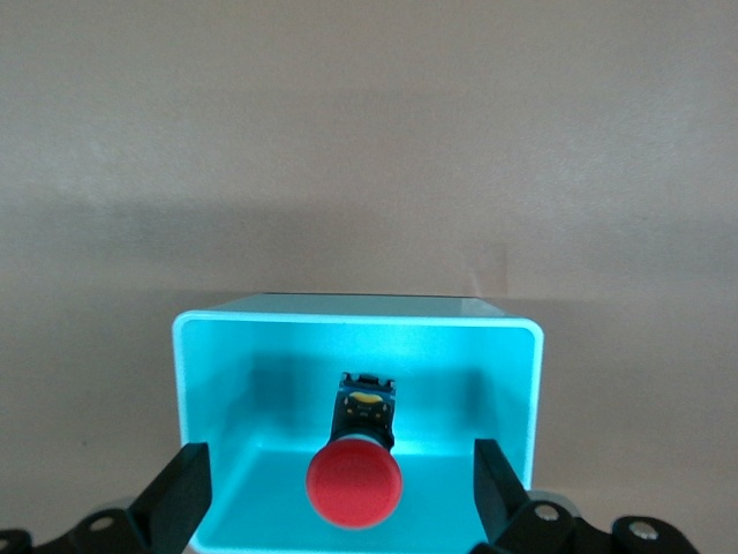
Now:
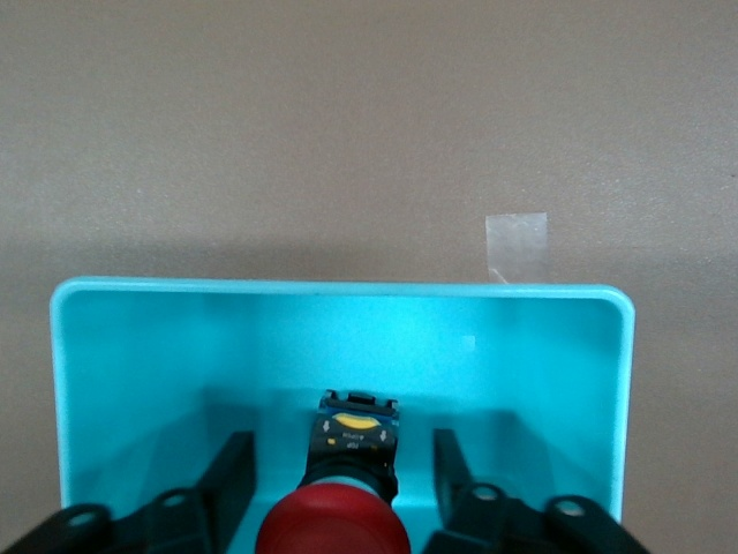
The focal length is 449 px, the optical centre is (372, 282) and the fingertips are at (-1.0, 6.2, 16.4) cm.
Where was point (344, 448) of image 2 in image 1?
[358, 416]
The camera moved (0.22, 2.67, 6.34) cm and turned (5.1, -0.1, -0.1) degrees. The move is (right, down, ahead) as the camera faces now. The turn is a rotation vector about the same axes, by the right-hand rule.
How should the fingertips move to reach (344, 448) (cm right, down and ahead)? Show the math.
Match in image 1: (358, 416)
Lens distortion: small
With the camera's turn undone = (358, 416) rotated by (-5.1, 0.1, 0.1) degrees = (358, 461)
Shift in x = 358 - 344 = 14 px
Pixels from centre = 358 - 372 = -14 px
Depth = (focal length · move right - pixels from centre · move ahead) / shift = (449 · 0.22 - (-14) · 6.34) / 14 = (98.78 - (-88.76)) / 14 = 187.54 / 14 = 13.4 cm
Right of the camera = (x - centre x) · depth / focal length = (344 - 372) · 13.4 / 449 = -0.8 cm
Down from the camera = (y - centre y) · depth / focal length = (448 - 282) · 13.4 / 449 = 5.0 cm
From the fingertips = (right, down, depth) - fingertips = (-0.8, 5.0, 13.4) - (-1.0, 6.2, 16.4) = (0.2, -1.2, -3.0) cm
Would the fingertips close on that exact spot? maybe
